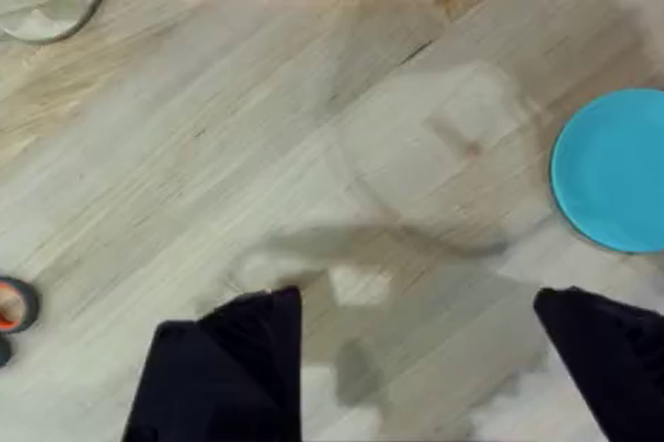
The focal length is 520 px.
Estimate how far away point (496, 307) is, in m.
0.37
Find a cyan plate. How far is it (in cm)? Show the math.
Position in the image: (639, 168)
Endpoints: (639, 89), (639, 253)
Size in pixels = 253 - 89 = 164 px
True size ≈ 11.5 cm
Distance from the camera = focal length × true size / size in pixels = 520 × 11.5 / 164 = 36.5 cm
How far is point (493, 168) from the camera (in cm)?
37.9
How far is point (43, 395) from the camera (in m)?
0.41
